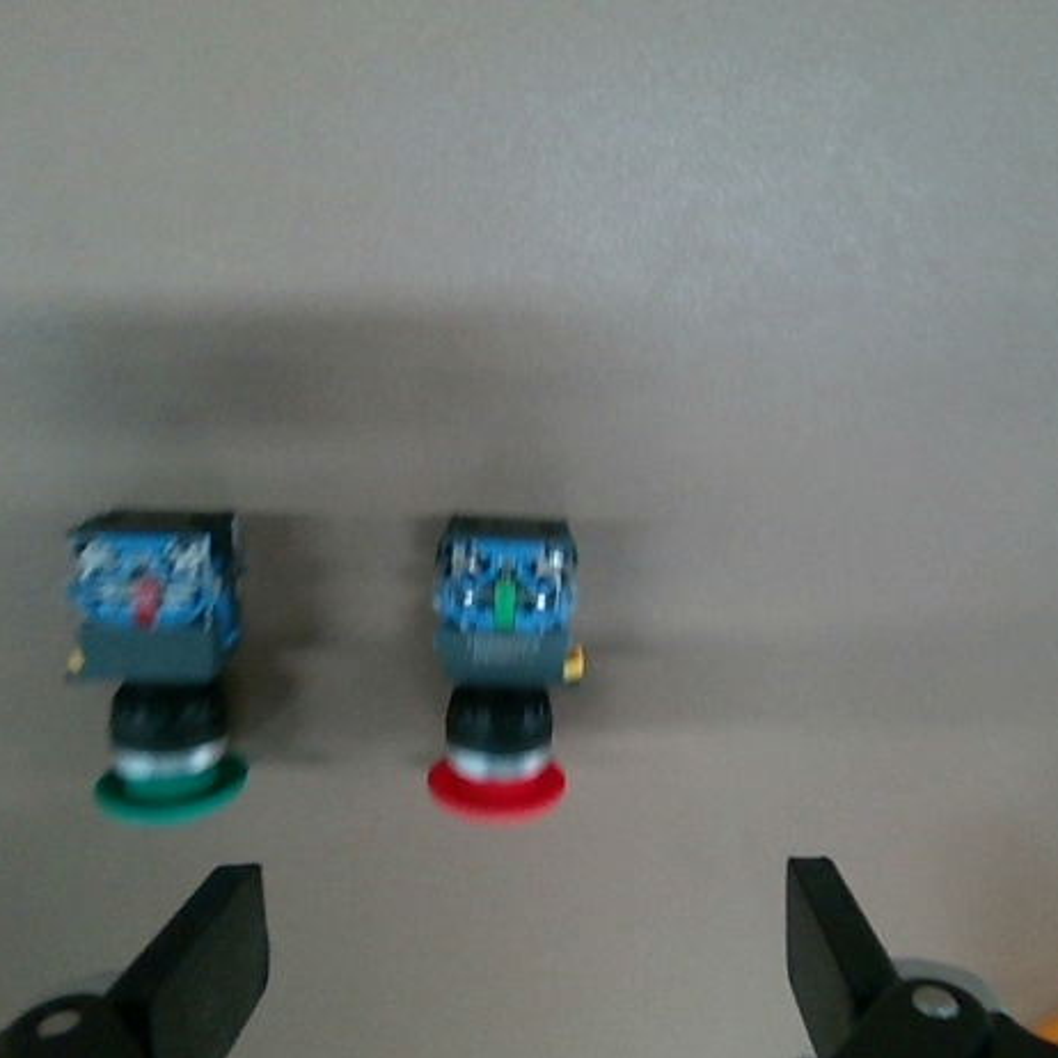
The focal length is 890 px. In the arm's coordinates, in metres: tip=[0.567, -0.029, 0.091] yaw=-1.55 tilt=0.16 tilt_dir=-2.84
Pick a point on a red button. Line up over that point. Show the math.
Red button: at (498, 793)
Where the gripper would land: (527, 703)
Offset right in the picture ≈ -0.009 m
Offset up in the picture ≈ -0.027 m
Picture right, in the arm's axes = (cos(yaw), sin(yaw)) = (cos(-1.55), sin(-1.55)) = (0.021, -1.000)
Picture up, in the arm's axes = (-sin(yaw), cos(yaw)) = (1.000, 0.021)
Move = offset right × picture right + offset up × picture up = -0.009 × (0.021, -1.000) + (-0.027) × (1.000, 0.021) = (-0.027, 0.008) m
New position = tip + move = (0.567, -0.029) + (-0.027, 0.008) = (0.540, -0.021) m
Distance to move = √((-0.027)² + 0.008²) = 0.028 m
Lined up already (within 0.02 m)? 0.028 ≥ 0.02, so no
